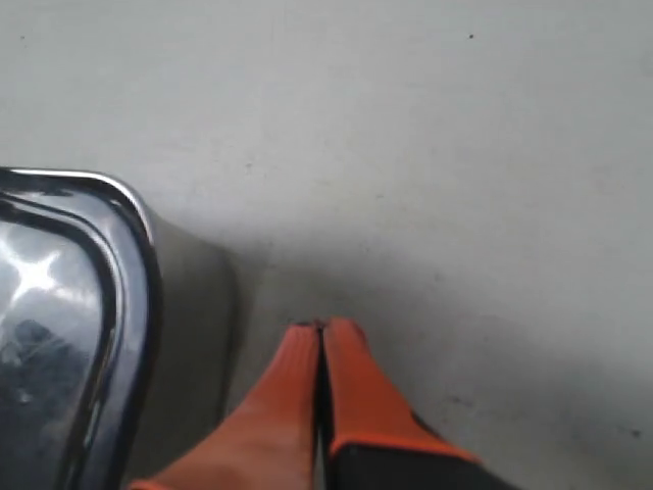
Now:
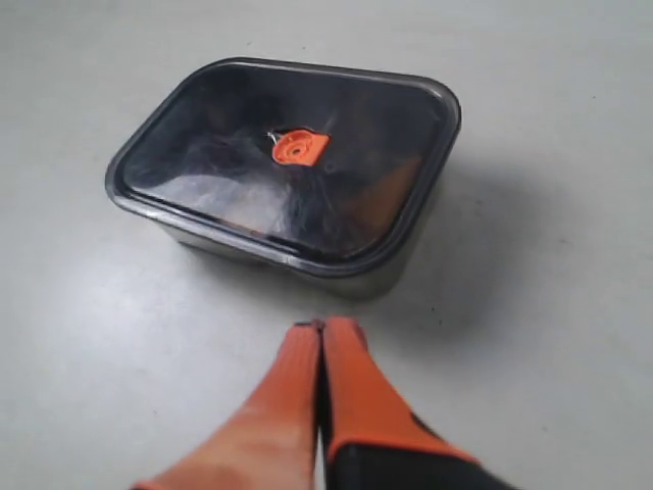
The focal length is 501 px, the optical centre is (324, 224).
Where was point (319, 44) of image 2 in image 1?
[42, 17]
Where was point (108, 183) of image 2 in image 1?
out of view
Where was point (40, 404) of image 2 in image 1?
out of view
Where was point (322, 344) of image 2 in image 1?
on the gripper
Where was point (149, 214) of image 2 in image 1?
out of view
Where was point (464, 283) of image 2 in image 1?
out of view
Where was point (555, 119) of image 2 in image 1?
[396, 104]
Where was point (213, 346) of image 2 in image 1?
out of view
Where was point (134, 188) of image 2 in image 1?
out of view
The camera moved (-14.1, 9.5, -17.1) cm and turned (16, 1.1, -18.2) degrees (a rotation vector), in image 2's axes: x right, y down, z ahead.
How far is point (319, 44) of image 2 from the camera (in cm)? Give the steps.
In image 1: (42, 17)
Lens distortion: small
Without the rotation = (42, 17) rotated by (-16, -1.1, 18.2) degrees = (107, 93)
Shift in x = 107 − 319 = -212 px
Pixels from centre = 107 − 324 = -217 px
Depth = (focal length × move right − pixels from centre × move ahead) / shift = (501 × (-14.1) − (-217) × (-17.1)) / (-212) = (-7064.1 − 3710.7) / (-212) = -10774.8 / (-212) = 50.8 cm
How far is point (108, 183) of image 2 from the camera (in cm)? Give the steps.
In image 1: out of view, so can't triangulate
Depth by eye ≈ 34.2 cm
